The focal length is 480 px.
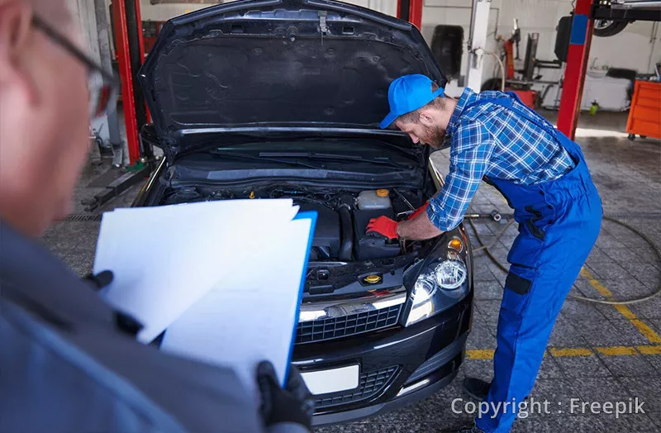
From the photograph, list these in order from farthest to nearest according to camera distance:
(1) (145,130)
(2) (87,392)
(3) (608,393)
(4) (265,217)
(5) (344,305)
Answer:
(1) (145,130), (3) (608,393), (5) (344,305), (4) (265,217), (2) (87,392)

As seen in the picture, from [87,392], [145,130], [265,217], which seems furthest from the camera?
[145,130]

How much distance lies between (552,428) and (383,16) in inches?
83.5

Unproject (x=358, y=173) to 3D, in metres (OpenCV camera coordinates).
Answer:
(0.17, -0.26, 2.89)

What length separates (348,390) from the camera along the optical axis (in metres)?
2.04

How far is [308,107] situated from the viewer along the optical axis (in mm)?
2781

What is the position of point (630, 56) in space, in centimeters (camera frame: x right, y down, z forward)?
(766, -408, 1220)

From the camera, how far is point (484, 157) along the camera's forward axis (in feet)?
6.65

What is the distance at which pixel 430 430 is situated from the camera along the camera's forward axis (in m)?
2.29

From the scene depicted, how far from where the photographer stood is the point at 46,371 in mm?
402

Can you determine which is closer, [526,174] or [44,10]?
[44,10]

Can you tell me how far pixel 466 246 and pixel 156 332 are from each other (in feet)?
5.98

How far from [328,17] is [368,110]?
678 millimetres

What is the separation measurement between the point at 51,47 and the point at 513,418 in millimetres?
2338

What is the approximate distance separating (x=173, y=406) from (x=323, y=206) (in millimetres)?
2303

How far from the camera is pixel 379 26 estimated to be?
2229mm

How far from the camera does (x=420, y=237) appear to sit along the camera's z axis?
2.23 meters

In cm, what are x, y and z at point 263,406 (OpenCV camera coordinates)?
(-10, 27, 68)

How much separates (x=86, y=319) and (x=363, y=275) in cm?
171

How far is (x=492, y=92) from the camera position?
2.30m

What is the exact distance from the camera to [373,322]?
2.06 meters

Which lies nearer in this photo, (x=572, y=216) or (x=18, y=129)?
(x=18, y=129)

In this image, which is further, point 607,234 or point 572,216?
point 607,234
